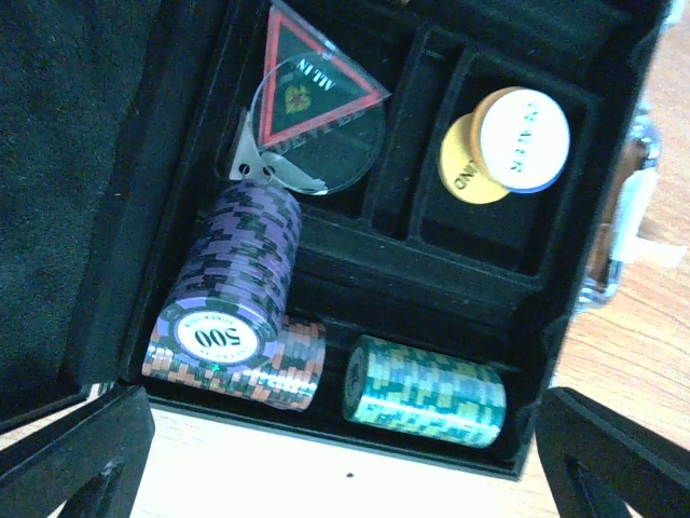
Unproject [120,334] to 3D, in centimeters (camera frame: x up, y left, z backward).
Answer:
(-2.9, 8.7, -16.5)

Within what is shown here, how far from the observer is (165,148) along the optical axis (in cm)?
16.2

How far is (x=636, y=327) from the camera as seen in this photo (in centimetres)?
25.7

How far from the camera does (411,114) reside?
21.1 centimetres

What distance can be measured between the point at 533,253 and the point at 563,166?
0.154ft

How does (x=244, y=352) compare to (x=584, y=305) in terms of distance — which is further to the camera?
(x=584, y=305)

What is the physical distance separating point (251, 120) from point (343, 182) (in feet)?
0.166

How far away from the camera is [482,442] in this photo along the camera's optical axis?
0.195m

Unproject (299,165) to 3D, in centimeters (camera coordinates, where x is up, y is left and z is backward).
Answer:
(4.5, 2.0, -19.7)

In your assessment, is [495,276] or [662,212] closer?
[495,276]

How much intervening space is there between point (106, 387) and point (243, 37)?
0.506 ft

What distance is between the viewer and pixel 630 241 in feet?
0.769

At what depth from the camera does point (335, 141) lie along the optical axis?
0.197 m

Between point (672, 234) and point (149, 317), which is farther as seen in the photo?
point (672, 234)

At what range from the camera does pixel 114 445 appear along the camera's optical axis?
81 mm

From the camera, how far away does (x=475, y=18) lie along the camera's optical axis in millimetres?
206
